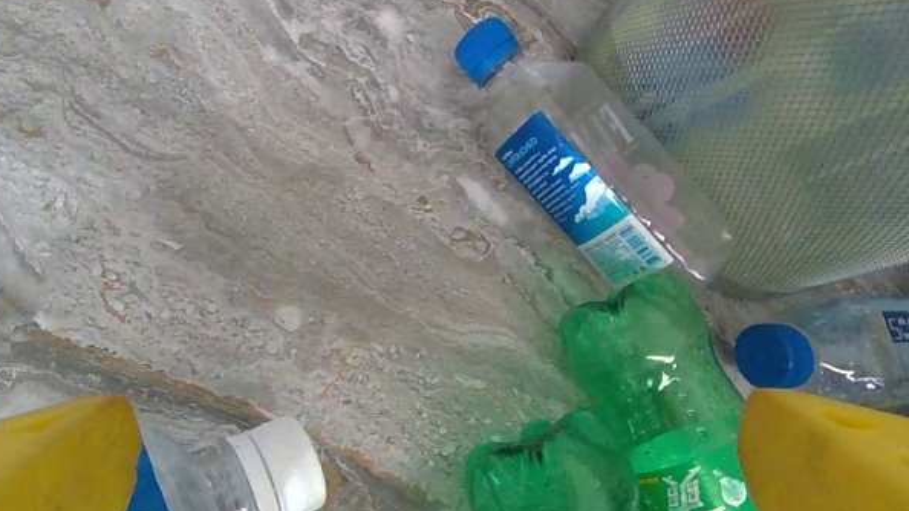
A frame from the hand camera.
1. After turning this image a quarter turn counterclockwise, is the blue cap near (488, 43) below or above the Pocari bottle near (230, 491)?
above
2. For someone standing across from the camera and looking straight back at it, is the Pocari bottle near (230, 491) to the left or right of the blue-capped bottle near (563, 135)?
right
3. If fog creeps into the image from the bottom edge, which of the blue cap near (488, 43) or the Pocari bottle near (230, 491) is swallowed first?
the Pocari bottle
